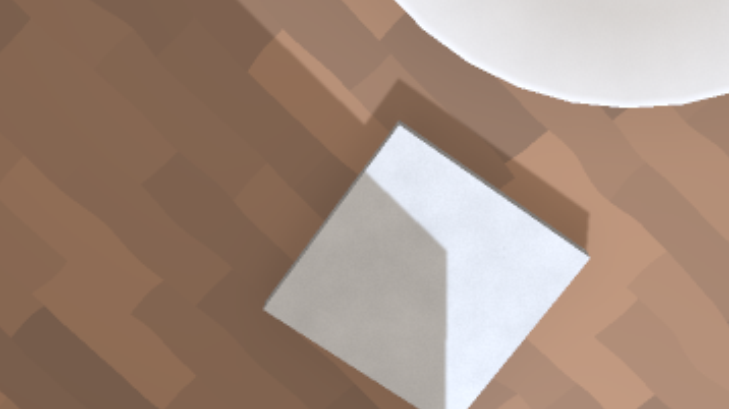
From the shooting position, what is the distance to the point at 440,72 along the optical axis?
353 millimetres

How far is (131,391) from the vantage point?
394 mm

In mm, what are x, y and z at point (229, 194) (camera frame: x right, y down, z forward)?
(-49, -4, 368)

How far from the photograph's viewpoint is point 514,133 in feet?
1.177

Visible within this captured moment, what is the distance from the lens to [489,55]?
0.329 metres

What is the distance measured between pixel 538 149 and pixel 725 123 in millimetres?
67

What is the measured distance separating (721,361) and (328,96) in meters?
0.180

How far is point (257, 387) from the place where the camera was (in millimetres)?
392

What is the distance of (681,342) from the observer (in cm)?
38.3

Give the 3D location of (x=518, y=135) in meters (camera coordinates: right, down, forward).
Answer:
(0.055, -0.025, 0.359)

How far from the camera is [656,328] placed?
1.250 ft

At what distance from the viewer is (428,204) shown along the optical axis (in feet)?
1.181

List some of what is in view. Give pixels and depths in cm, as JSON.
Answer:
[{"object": "tile", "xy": [426, 277], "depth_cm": 36.9}]

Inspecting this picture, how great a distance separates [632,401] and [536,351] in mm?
44
